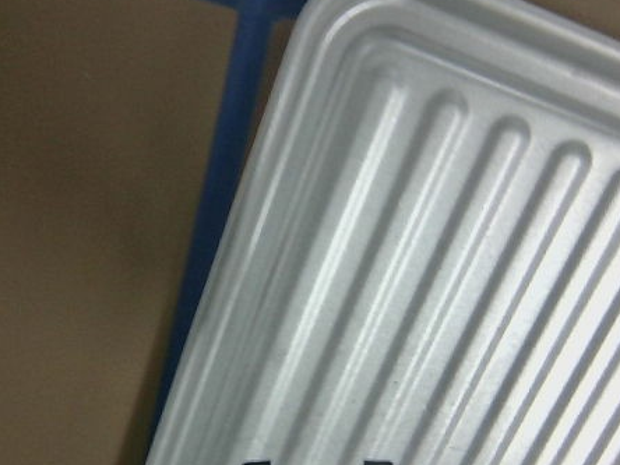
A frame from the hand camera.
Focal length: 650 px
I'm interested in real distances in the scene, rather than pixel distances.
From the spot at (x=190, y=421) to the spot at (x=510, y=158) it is 12.7 centimetres.
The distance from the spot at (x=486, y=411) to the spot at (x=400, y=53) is 11.6 centimetres.
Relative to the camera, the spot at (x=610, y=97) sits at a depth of 18.6 centimetres.
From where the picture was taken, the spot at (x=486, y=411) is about 21.0 centimetres away.
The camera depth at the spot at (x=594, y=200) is 19.4 centimetres.
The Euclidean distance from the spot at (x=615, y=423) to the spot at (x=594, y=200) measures 7.7 centimetres.
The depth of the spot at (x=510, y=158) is 18.9 centimetres.
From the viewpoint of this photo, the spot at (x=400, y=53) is 18.0 centimetres away.
